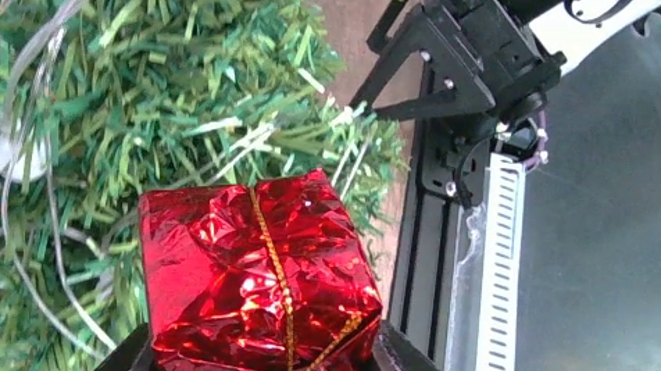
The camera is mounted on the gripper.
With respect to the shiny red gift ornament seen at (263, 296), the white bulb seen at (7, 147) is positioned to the left in the frame.
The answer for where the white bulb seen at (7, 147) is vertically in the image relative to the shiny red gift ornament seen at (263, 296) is up.
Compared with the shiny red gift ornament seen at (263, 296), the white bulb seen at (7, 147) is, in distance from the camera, farther.
